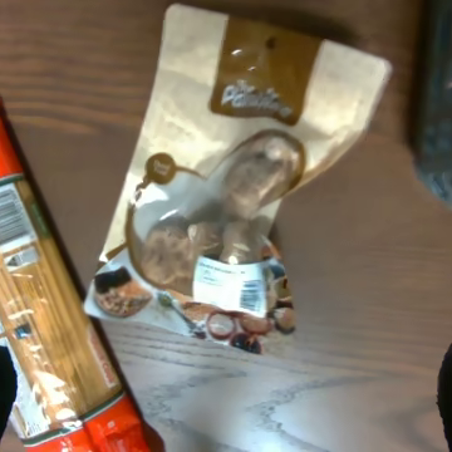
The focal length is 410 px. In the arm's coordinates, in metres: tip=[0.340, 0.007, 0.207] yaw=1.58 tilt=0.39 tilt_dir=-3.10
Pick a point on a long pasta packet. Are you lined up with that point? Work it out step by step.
Long pasta packet: at (16, 301)
Where the gripper would land: (208, 260)
Offset right in the image: about -0.137 m
Offset up in the image: about -0.035 m
Image right, in the arm's axes = (cos(yaw), sin(yaw)) = (cos(1.58), sin(1.58)) = (-0.009, 1.000)
Image up, in the arm's axes = (-sin(yaw), cos(yaw)) = (-1.000, -0.009)
Move = offset right * image right + offset up * image up = -0.137 * (-0.009, 1.000) + (-0.035) * (-1.000, -0.009) = (0.036, -0.137) m
Target = tip + move = (0.340, 0.007) + (0.036, -0.137) = (0.376, -0.130) m
Distance to move = sqrt(0.036^2 + (-0.137)^2) = 0.142 m
Lined up (within 0.02 m)? 0.142 >= 0.02, so no
